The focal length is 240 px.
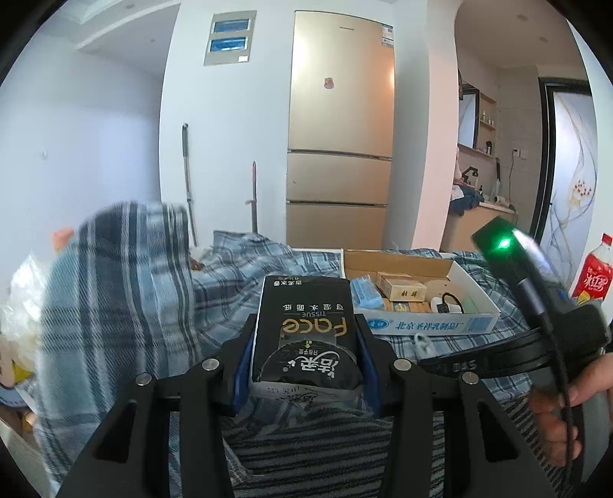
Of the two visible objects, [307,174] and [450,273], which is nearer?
[450,273]

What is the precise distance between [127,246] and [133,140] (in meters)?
3.45

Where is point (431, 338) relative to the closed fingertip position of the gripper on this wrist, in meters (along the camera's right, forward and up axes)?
(0.169, 0.143, -0.073)

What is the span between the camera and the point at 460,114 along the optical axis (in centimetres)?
150.3

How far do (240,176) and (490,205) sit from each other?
1.79 m

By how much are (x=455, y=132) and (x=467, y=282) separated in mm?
1259

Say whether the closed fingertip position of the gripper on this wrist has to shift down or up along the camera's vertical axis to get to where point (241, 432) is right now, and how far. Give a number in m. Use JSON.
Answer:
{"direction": "down", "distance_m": 0.077}

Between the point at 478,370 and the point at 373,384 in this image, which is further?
the point at 478,370

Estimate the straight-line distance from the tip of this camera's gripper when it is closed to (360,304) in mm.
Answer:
167

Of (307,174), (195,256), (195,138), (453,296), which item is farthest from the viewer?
(195,138)

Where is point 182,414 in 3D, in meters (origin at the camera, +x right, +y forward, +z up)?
(-0.035, 0.050, -0.045)

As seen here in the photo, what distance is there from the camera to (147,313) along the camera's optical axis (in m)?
0.09

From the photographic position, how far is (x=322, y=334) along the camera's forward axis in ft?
0.32

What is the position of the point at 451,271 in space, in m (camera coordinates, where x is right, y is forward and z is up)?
(0.296, 0.413, -0.026)

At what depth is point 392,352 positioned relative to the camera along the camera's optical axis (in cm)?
8.4

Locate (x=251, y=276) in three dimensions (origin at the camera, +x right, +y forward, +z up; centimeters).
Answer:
(-8.5, 35.6, -2.8)

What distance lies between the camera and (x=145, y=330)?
86 millimetres

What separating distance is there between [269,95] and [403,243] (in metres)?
1.35

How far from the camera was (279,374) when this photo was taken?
0.271 ft

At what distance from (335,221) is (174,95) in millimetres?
1456

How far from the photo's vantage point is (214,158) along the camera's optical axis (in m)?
1.43

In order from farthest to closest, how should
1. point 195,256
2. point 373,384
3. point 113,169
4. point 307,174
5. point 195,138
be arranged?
point 113,169 → point 195,138 → point 307,174 → point 195,256 → point 373,384

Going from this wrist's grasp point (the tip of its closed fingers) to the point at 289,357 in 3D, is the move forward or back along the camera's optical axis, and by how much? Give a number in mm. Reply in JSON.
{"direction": "back", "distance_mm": 42}

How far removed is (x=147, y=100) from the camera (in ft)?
7.17

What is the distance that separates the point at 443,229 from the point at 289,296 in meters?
1.55

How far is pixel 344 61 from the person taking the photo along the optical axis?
82.9 cm

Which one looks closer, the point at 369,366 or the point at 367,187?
the point at 369,366
